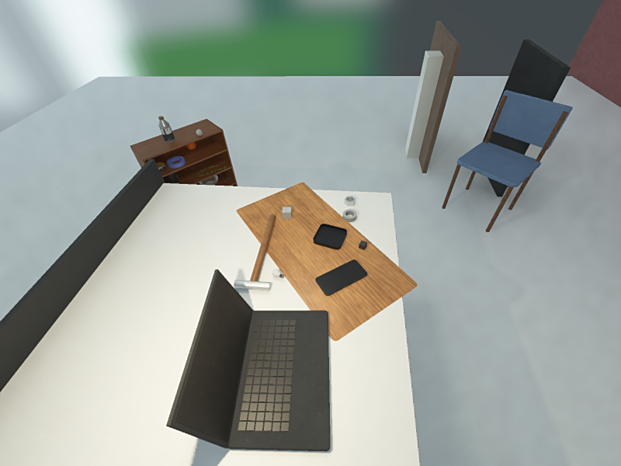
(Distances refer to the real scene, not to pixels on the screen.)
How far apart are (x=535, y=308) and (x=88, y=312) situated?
7.473 ft

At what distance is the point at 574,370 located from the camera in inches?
62.43

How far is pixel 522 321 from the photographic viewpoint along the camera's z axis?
178.7 centimetres

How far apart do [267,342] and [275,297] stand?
0.150m

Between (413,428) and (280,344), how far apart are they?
0.358 m

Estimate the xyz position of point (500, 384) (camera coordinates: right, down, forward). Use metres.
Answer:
(0.989, 0.787, 1.553)

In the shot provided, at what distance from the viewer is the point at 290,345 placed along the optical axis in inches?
30.82

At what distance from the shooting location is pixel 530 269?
6.733ft

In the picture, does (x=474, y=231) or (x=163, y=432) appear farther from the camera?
(x=474, y=231)

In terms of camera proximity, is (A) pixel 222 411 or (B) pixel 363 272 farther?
(B) pixel 363 272

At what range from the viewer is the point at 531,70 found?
220.4cm

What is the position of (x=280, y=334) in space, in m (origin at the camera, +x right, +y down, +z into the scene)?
(-0.081, 0.274, 0.805)

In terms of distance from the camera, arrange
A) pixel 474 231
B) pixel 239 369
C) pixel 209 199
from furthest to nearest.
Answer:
1. pixel 474 231
2. pixel 209 199
3. pixel 239 369

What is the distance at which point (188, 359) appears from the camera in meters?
0.574

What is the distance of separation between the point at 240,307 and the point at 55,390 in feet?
1.606

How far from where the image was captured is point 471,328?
176.9 centimetres

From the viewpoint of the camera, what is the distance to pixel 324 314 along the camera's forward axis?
2.761 ft

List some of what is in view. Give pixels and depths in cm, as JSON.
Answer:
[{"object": "hammer", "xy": [258, 262], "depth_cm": 96.7}, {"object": "laptop", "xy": [255, 377], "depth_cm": 73.0}, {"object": "phone", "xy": [341, 277], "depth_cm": 93.3}, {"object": "tray", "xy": [330, 236], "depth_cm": 106.7}]
